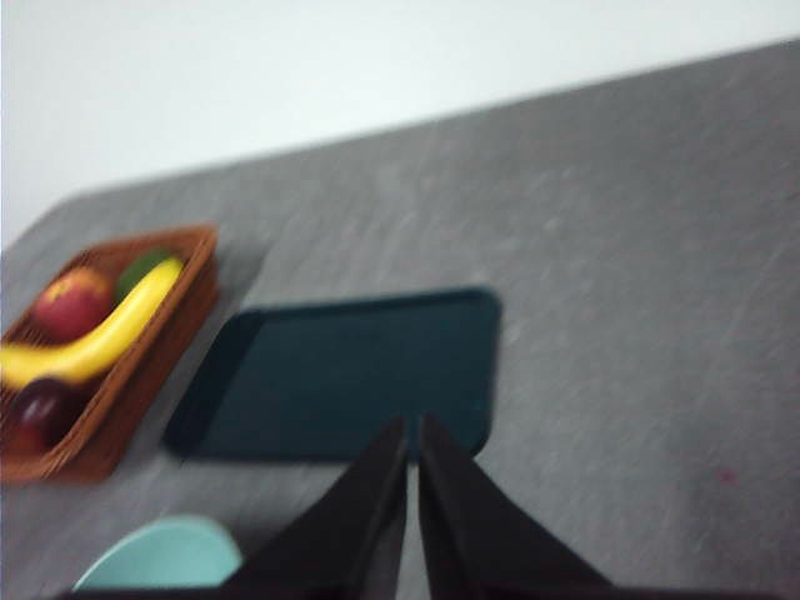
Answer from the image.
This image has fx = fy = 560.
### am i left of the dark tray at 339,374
No

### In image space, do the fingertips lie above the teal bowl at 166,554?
Yes

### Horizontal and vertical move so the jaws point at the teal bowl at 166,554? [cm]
Left 14.9 centimetres, then down 19.9 centimetres

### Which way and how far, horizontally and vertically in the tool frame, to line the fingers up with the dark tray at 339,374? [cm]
Left 5.7 centimetres, then down 14.8 centimetres

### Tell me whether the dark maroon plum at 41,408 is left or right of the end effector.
Left

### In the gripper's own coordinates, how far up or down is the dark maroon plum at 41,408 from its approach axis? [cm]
Down 16.6 centimetres

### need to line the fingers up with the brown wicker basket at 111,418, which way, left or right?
Left

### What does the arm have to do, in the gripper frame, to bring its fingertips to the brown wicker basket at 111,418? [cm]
Left 23.5 centimetres, then down 17.7 centimetres, then forward 27.8 centimetres

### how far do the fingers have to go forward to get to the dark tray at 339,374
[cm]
29.5 centimetres

